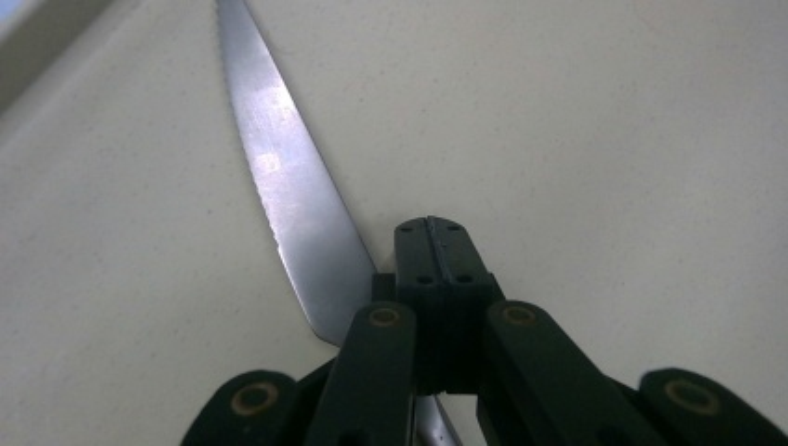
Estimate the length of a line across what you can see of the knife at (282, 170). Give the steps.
Physical size ≈ 1.9 cm
Opposite edges: (257, 182), (318, 154)
Size in pixels = √((318 − 257)² + (182 − 154)²) = 67 px
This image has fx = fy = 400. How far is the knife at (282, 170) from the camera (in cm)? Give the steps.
Depth = focal length × physical size ÷ size in pixels = 400 × 1.9 ÷ 67 = 11.3 cm
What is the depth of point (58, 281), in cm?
10.3
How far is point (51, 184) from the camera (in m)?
0.103
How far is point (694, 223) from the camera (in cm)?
13.6
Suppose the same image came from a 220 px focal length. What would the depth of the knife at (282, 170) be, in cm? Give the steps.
Depth = focal length × physical size ÷ size in pixels = 220 × 1.9 ÷ 67 = 6.2 cm
